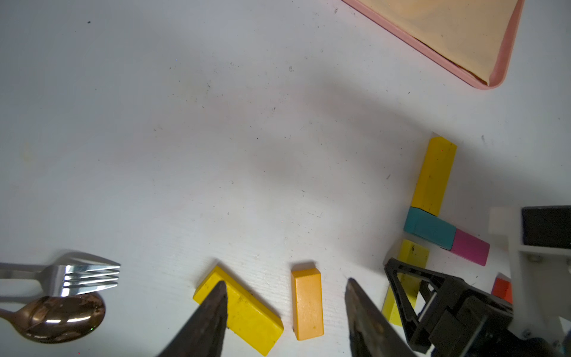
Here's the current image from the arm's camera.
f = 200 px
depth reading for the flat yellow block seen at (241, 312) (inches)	7.5
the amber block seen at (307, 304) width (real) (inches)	1.2
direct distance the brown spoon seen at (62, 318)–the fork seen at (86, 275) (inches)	1.4
